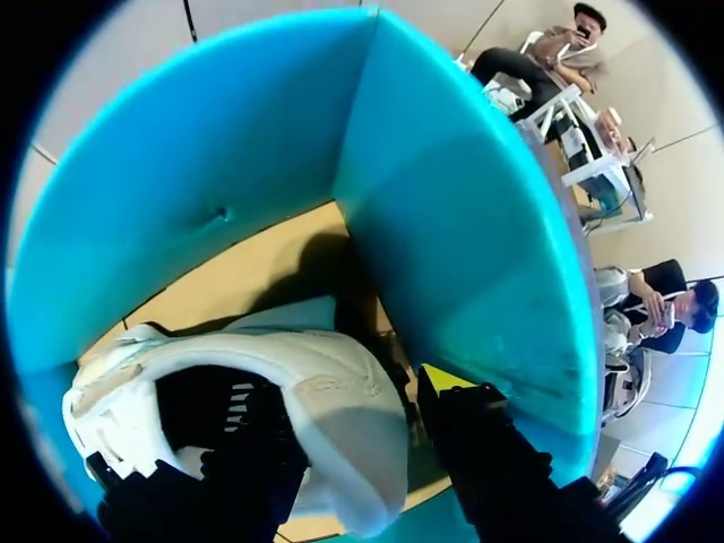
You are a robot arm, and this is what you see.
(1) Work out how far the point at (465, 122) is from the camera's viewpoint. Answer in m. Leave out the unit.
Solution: 0.038
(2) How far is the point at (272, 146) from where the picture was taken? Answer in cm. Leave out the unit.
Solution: 7.5
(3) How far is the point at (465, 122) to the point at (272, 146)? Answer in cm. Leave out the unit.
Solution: 7.2
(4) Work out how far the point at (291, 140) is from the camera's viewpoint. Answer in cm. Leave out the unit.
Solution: 7.8
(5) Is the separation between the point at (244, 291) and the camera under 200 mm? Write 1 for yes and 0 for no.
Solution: 1
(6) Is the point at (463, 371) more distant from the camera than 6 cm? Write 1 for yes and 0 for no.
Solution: 1
